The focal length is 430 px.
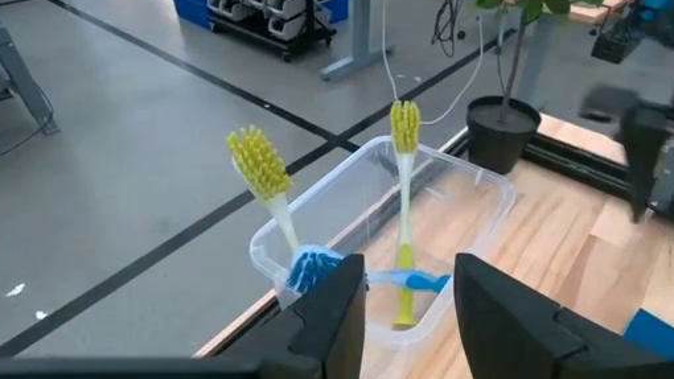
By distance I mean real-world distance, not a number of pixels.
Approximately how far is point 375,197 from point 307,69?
2628 millimetres

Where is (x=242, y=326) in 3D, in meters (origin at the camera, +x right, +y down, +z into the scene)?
(-0.105, 0.154, 0.485)

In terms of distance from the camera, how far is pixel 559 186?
69.5cm

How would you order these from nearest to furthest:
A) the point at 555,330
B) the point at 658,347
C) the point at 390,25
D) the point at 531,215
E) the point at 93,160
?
1. the point at 555,330
2. the point at 658,347
3. the point at 531,215
4. the point at 93,160
5. the point at 390,25

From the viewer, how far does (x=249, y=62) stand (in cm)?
314.6

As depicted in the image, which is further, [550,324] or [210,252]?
[210,252]

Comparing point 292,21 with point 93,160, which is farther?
point 292,21

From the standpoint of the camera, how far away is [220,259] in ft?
5.669

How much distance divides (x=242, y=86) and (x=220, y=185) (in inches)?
40.08

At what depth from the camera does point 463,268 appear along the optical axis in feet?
0.309

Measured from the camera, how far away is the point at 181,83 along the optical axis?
290.2 cm

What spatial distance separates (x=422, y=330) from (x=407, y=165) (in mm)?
220

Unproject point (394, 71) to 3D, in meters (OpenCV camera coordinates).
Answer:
(0.410, -0.828, 3.021)

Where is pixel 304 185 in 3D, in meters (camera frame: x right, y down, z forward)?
(-0.151, -0.018, 2.078)

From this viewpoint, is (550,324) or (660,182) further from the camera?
(660,182)

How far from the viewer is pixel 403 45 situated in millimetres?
3366

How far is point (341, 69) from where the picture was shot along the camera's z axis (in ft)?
9.755

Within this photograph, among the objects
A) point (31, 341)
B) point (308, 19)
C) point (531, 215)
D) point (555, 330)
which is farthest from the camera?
point (308, 19)

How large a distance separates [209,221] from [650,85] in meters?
3.022

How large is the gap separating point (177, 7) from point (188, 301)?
2.970 metres

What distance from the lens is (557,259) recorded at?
0.572m

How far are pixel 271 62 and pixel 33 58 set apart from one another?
5.447ft

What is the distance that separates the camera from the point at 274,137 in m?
2.401
